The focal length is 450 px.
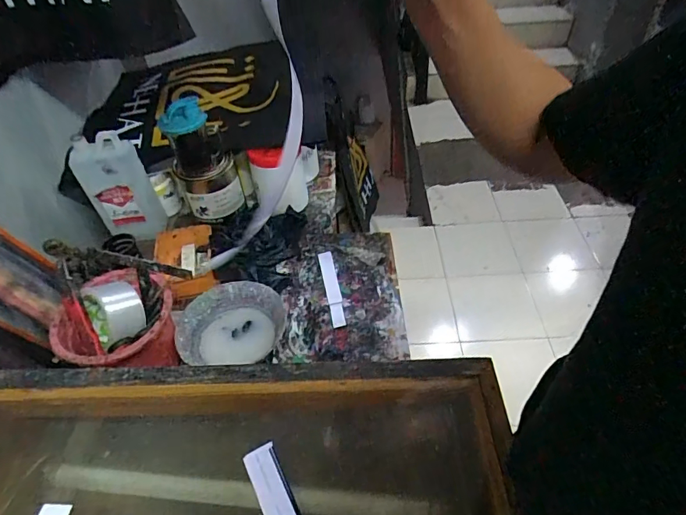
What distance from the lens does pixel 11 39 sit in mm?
735

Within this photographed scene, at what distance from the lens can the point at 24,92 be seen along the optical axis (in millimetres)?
777

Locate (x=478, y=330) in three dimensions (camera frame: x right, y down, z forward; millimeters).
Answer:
(551, 297, 1832)

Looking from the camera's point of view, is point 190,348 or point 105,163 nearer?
point 190,348

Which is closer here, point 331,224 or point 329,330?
point 329,330

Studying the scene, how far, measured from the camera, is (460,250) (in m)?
1.93

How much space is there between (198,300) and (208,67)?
58.2cm

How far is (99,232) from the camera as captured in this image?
0.95 meters

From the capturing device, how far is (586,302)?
1698 millimetres

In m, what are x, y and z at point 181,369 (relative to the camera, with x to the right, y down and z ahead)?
(-0.179, 0.124, 0.500)

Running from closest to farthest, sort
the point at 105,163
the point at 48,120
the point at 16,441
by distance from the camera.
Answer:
the point at 16,441 → the point at 105,163 → the point at 48,120

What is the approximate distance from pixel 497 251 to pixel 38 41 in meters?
1.65

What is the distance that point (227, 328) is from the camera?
2.271 ft

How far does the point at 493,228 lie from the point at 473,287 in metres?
0.30

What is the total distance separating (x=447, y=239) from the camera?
196.8cm

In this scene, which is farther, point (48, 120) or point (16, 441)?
point (48, 120)

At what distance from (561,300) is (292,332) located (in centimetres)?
138.1

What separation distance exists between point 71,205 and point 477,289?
4.808 feet

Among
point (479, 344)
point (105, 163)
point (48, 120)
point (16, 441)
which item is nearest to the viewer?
point (16, 441)

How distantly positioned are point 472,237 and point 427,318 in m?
0.41

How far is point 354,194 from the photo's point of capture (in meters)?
1.49

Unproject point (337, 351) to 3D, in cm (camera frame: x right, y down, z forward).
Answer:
(-0.8, 14.1, 67.8)

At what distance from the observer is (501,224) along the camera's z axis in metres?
1.95
